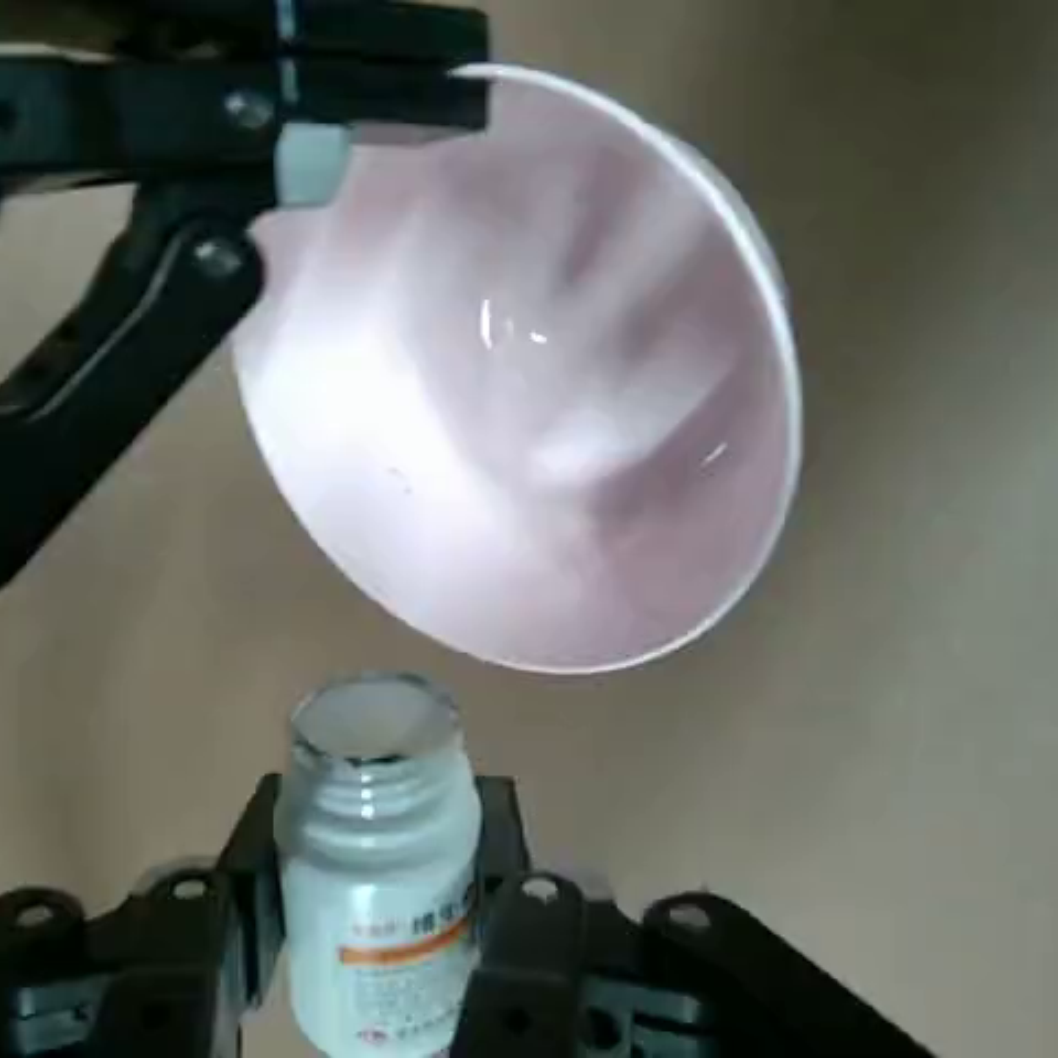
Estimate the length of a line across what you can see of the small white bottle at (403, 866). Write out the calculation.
True span ≈ 2.8 cm
Edge pixels: (283, 866), (472, 866)
Span in the image = 472 - 283 = 189 px
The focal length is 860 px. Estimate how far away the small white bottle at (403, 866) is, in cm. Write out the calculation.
Depth = focal length × true span / span in the image = 860 × 2.8 / 189 = 12.7 cm
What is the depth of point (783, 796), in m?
0.388
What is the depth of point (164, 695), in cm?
46.6
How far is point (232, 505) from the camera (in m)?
0.443
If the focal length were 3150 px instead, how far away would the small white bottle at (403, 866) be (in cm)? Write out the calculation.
Depth = focal length × true span / span in the image = 3150 × 2.8 / 189 = 46.7 cm
